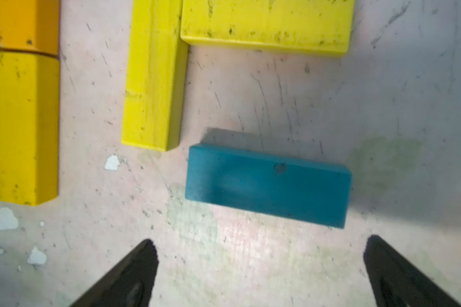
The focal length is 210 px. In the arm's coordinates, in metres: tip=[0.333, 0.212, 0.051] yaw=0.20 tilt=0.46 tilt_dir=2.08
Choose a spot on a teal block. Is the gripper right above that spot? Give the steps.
Teal block: pixel (259, 182)
Spot straight below the gripper: (262, 221)
Error right in the image: about -0.001 m
Error up in the image: about 0.020 m
Image right, in the arm's axes = (cos(yaw), sin(yaw)) = (cos(0.20), sin(0.20)) = (0.980, 0.199)
Image up, in the arm's axes = (-sin(yaw), cos(yaw)) = (-0.199, 0.980)
Move = error right * image right + error up * image up = -0.001 * (0.980, 0.199) + 0.020 * (-0.199, 0.980) = (-0.005, 0.019) m
New position = tip + move = (0.333, 0.212) + (-0.005, 0.019) = (0.328, 0.231) m
Length of the move = sqrt((-0.005)^2 + 0.019^2) = 0.01965 m
Lined up (within 0.02 m)? 0.01965 < 0.02, so yes
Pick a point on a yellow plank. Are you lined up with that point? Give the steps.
Yellow plank: pixel (28, 72)
Spot straight below the gripper: (262, 221)
Error right in the image: about -0.147 m
Error up in the image: about 0.079 m
Image right, in the arm's axes = (cos(yaw), sin(yaw)) = (cos(0.20), sin(0.20)) = (0.980, 0.199)
Image up, in the arm's axes = (-sin(yaw), cos(yaw)) = (-0.199, 0.980)
Move = error right * image right + error up * image up = -0.147 * (0.980, 0.199) + 0.079 * (-0.199, 0.980) = (-0.160, 0.048) m
New position = tip + move = (0.333, 0.212) + (-0.160, 0.048) = (0.173, 0.260) m
Length of the move = sqrt((-0.160)^2 + 0.048^2) = 0.167 m
Lined up (within 0.02 m)? 0.167 >= 0.02, so no
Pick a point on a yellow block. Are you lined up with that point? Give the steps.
Yellow block: pixel (158, 48)
Spot straight below the gripper: (262, 221)
Error right in the image: about -0.060 m
Error up in the image: about 0.090 m
Image right, in the arm's axes = (cos(yaw), sin(yaw)) = (cos(0.20), sin(0.20)) = (0.980, 0.199)
Image up, in the arm's axes = (-sin(yaw), cos(yaw)) = (-0.199, 0.980)
Move = error right * image right + error up * image up = -0.060 * (0.980, 0.199) + 0.090 * (-0.199, 0.980) = (-0.077, 0.076) m
New position = tip + move = (0.333, 0.212) + (-0.077, 0.076) = (0.256, 0.288) m
Length of the move = sqrt((-0.077)^2 + 0.076^2) = 0.108 m
Lined up (within 0.02 m)? 0.108 >= 0.02, so no
